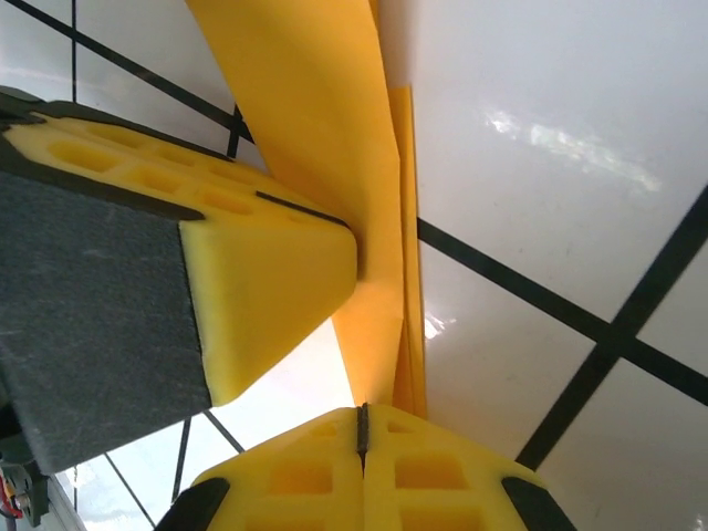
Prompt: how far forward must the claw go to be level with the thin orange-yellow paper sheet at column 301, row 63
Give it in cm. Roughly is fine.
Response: 3 cm

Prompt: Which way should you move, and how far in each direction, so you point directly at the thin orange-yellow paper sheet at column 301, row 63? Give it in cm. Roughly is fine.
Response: left by 1 cm / up by 7 cm

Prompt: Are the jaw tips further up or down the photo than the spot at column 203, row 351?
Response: down

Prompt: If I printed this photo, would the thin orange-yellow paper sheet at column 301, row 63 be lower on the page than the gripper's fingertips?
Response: no

